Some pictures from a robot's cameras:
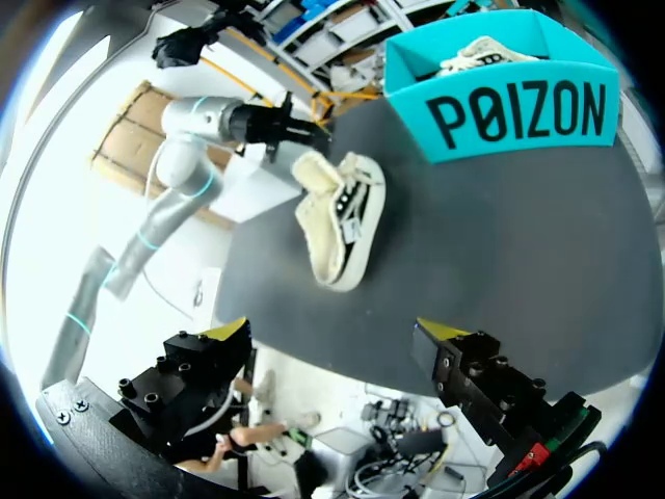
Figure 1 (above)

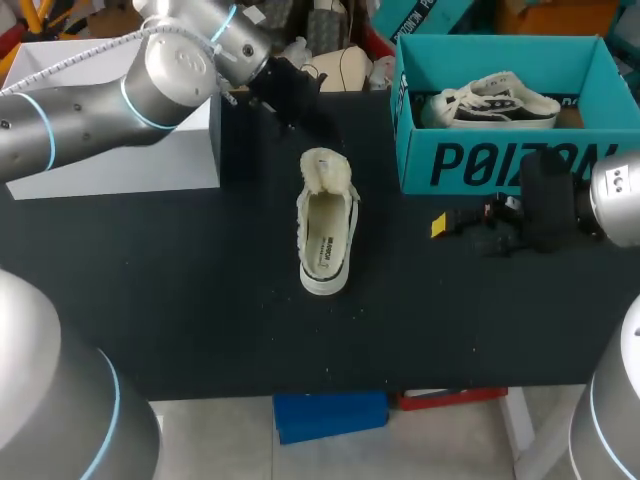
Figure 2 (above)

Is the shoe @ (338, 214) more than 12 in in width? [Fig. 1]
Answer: no
